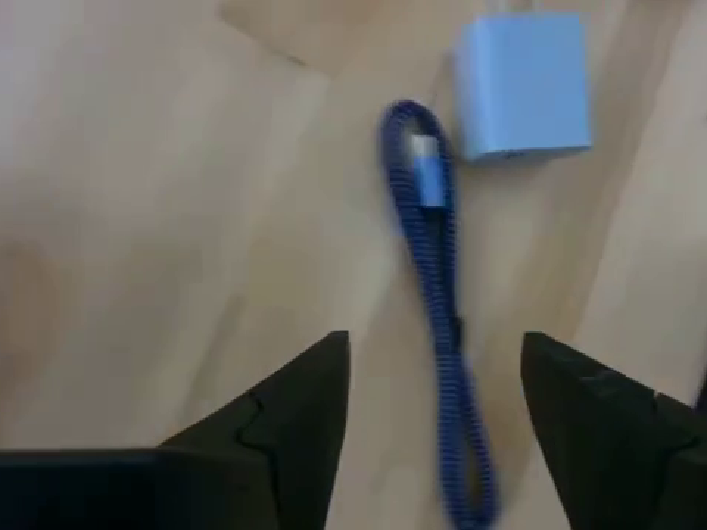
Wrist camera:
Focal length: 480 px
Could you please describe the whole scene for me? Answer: A dark blue braided cable, folded into a long narrow bundle, lies on a pale wood-look surface. A light blue block sits near its upper end, and two dark gripper fingers reach in from the bottom of the view. The picture is somewhat blurry.
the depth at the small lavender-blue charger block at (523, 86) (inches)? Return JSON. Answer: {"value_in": 6.1}
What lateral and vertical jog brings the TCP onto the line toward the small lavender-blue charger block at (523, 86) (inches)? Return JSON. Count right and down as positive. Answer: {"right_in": 1.3, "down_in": -2.3}
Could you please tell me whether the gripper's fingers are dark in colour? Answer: Yes, they are dark.
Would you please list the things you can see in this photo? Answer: I can see a folded blue cable, a light blue block, two dark gripper fingers and a pale wood-look surface.
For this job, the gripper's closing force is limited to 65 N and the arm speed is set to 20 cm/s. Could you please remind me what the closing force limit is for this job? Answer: The gripper's closing force is limited to 65 N.
